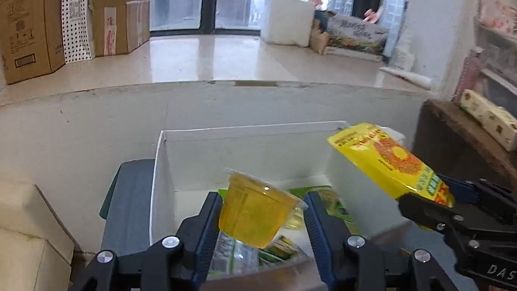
[request] If this photo were flipped left-to-right, would the yellow snack pouch appear to the left or right of the yellow jelly cup?
[reply] Left
[request] A person stands opposite the camera, facing it. Is 'reach left from the yellow jelly cup' the right advice for getting the yellow snack pouch?
[reply] Yes
[request] If you crop this photo from the top edge downward, is the yellow snack pouch the last of the two to be cut away, compared with the yellow jelly cup?
[reply] No
